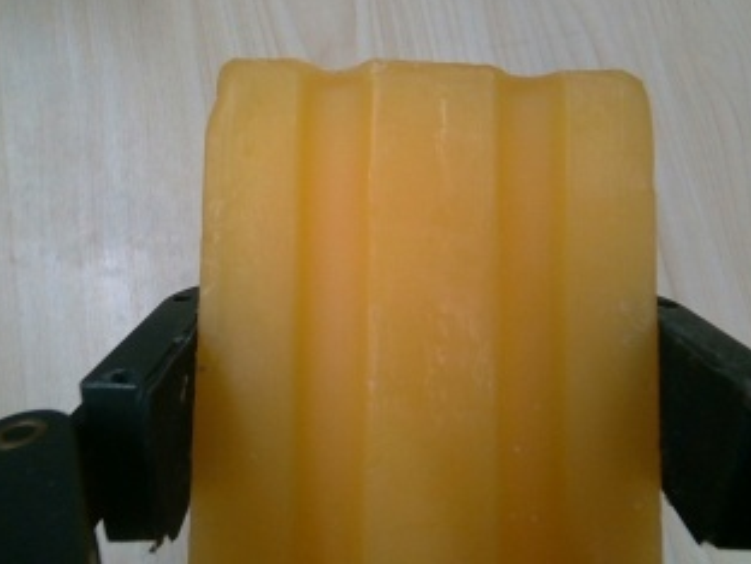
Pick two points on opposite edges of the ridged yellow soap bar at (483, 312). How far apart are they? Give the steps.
Real size ≈ 6.6 cm
Endpoints: (198, 312), (655, 312)
Apparent size = 655 - 198 = 457 px
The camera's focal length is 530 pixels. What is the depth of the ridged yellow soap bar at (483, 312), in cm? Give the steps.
Depth = focal length × real size / apparent size = 530 × 6.6 / 457 = 7.7 cm
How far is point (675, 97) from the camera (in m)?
0.242
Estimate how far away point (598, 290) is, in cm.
7.5
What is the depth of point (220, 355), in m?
0.075
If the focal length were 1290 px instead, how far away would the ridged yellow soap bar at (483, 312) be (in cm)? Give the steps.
Depth = focal length × real size / apparent size = 1290 × 6.6 / 457 = 18.6 cm
